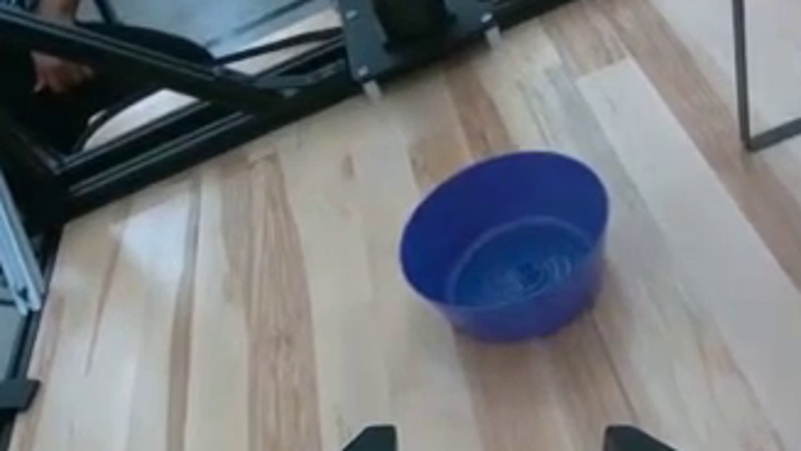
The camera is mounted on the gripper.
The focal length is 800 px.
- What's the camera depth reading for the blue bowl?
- Approximately 49.1 cm.
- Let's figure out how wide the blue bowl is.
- Approximately 11.3 cm.
